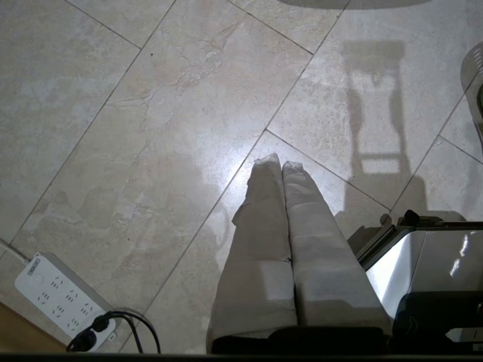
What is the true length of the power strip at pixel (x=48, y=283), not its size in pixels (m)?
0.18 m
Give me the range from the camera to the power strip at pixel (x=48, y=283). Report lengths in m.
0.68 m
